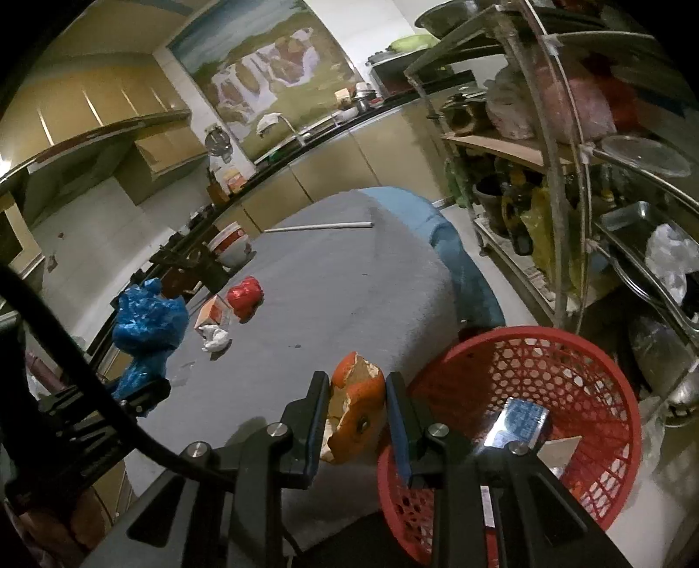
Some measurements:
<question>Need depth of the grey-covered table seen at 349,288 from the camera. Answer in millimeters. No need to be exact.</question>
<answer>346</answer>
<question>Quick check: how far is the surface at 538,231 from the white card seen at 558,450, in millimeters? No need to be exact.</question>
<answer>538</answer>
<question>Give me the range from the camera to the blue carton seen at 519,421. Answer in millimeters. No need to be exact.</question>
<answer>247</answer>
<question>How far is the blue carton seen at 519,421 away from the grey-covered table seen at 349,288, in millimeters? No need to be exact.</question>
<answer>271</answer>
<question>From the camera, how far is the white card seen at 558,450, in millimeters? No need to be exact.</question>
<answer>177</answer>
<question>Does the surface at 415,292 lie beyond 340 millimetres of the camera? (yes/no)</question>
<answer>No</answer>
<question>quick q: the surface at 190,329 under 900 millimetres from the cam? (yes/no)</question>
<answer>Yes</answer>
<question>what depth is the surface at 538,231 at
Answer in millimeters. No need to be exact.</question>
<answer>524</answer>
